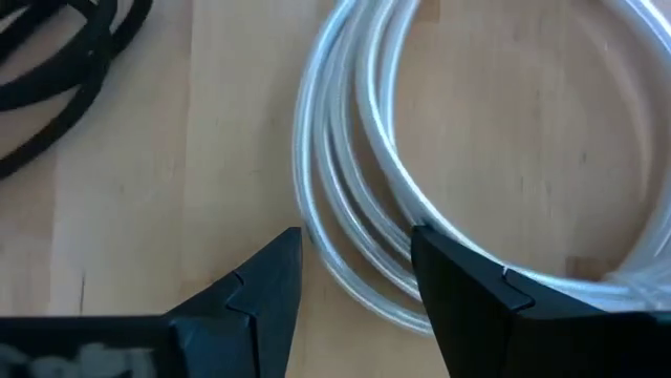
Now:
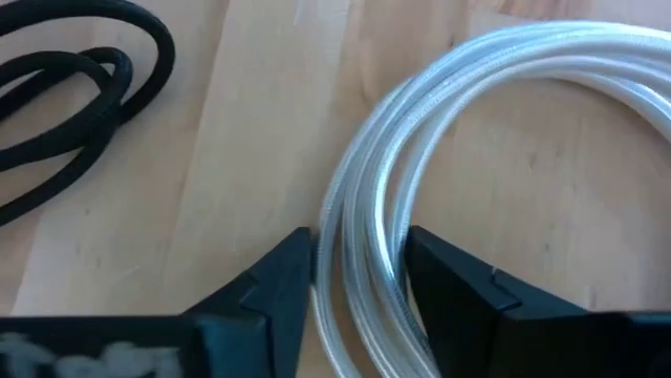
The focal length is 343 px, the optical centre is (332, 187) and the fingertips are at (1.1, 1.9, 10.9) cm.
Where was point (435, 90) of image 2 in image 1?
out of view
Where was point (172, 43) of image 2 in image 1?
out of view
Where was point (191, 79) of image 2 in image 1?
[172, 1]
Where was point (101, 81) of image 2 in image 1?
[85, 10]
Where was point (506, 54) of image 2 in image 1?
out of view
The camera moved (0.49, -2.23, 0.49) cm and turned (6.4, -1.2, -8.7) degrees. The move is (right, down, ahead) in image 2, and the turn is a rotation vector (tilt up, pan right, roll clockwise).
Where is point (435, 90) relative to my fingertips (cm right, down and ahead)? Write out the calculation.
Same point in image 1: out of view, so can't triangulate
Depth ≈ 9.9 cm
Right of the camera = (x − centre x) × depth ÷ focal length = (435 − 332) × 9.9 ÷ 343 = 3.0 cm
Down from the camera = (y − centre y) × depth ÷ focal length = (90 − 187) × 9.9 ÷ 343 = -2.8 cm
Offset = (right, down, depth) − fingertips = (3.0, -2.8, 9.9) − (1.1, 1.9, 10.9) = (1.9, -4.7, -1.0) cm
If I closed now, would that point be between the fingertips? no
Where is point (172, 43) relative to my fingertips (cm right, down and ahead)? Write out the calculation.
Same point in image 1: out of view, so can't triangulate
Depth ≈ 10.6 cm
Right of the camera = (x − centre x) × depth ÷ focal length = (172 − 332) × 10.6 ÷ 343 = -4.9 cm
Down from the camera = (y − centre y) × depth ÷ focal length = (43 − 187) × 10.6 ÷ 343 = -4.5 cm
Offset = (right, down, depth) − fingertips = (-4.9, -4.5, 10.6) − (1.1, 1.9, 10.9) = (-6.0, -6.4, -0.3) cm
If I closed now, would that point be between the fingertips? no
